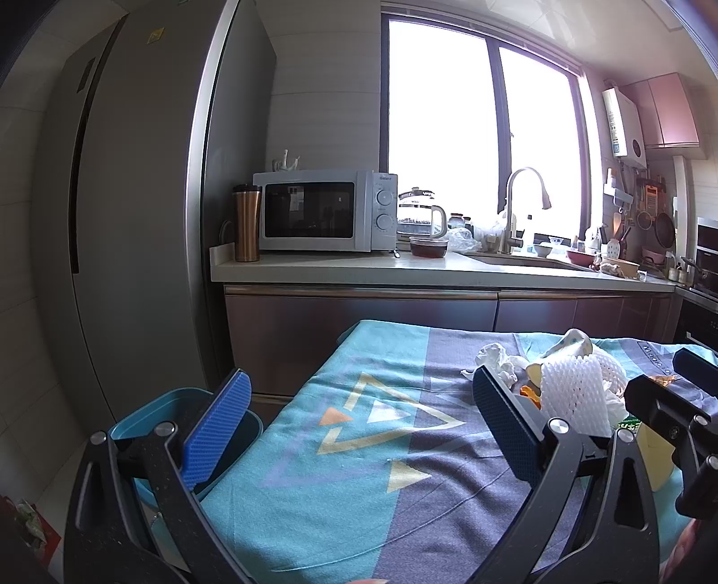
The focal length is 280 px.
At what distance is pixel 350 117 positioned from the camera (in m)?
1.042

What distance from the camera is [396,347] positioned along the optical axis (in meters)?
0.420

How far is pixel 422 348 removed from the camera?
1.364 feet

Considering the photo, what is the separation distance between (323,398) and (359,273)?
0.392 m

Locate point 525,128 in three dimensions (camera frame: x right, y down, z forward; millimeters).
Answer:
(965, -955, 1199)

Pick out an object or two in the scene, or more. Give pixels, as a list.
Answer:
- white foam net sleeve (572,395)
- teal bin (178,413)

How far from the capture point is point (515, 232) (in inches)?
45.59

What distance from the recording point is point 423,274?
654 millimetres

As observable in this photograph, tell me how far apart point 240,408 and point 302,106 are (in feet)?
4.193

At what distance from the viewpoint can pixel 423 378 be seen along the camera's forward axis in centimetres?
33.4

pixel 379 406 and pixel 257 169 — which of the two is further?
pixel 257 169

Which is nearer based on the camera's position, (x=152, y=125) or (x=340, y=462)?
(x=340, y=462)

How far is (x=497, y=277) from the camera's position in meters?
0.667

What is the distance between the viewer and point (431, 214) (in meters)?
1.032

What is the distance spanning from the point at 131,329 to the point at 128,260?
0.623ft

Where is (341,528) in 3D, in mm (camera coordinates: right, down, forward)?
(-13, 162, 136)

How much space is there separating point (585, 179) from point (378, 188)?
1.596 metres
